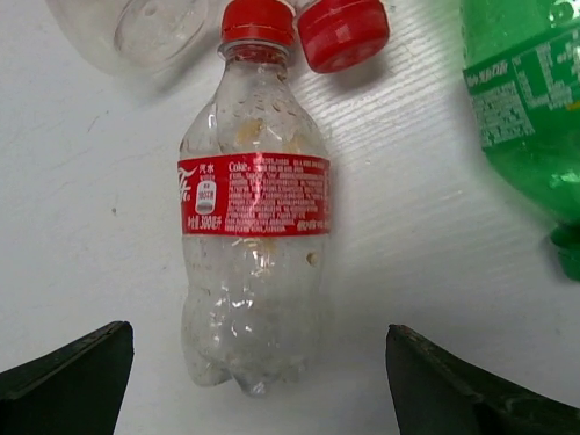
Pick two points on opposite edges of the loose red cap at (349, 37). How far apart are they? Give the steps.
Physical span ≈ 3.2 cm
Edges: (299, 37), (389, 37)
Apparent span = 389 - 299 = 90 px
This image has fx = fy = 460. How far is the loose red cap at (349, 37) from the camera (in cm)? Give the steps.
Depth = focal length · physical span / apparent span = 460 · 3.2 / 90 = 16.4 cm
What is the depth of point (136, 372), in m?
0.264
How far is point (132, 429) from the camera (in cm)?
27.5
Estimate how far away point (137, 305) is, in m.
0.253
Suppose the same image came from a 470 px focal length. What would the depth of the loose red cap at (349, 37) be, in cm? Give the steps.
Depth = focal length · physical span / apparent span = 470 · 3.2 / 90 = 16.7 cm
